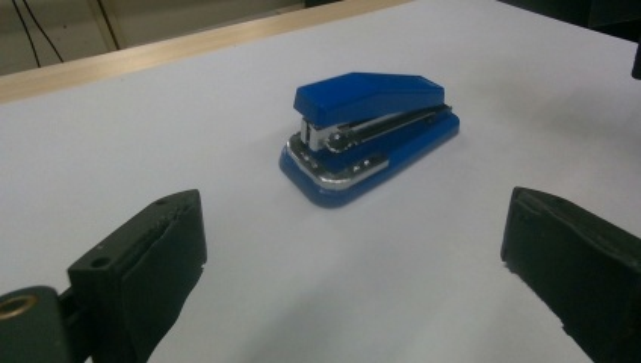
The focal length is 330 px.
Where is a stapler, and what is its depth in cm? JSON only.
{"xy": [380, 117], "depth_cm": 19.9}
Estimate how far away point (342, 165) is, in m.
0.19
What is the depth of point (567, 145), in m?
0.24
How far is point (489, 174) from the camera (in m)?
0.22
